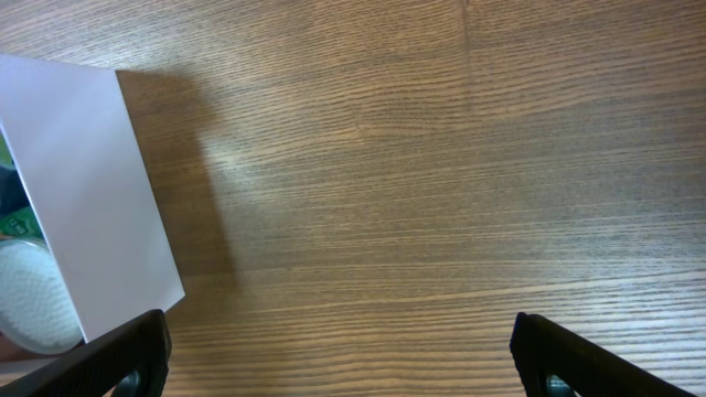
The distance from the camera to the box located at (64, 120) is 220 mm.
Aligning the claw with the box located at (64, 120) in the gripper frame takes 178 mm to the left and 23 mm up.
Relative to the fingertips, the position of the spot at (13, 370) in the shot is lower.
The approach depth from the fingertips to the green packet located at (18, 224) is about 117 mm.
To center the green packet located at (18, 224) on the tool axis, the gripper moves 204 mm to the left and 34 mm down.
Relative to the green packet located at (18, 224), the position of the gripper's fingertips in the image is lower.
